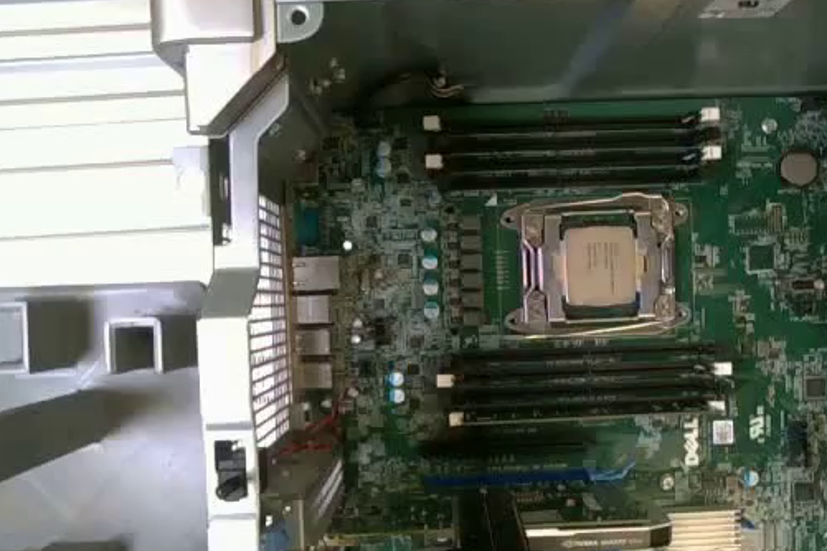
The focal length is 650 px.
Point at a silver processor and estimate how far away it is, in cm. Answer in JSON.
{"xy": [598, 268], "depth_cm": 35.0}
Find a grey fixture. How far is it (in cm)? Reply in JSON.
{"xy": [9, 442], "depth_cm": 28.5}
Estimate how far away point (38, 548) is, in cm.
37.5
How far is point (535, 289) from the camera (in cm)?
35.4
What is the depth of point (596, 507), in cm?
30.7
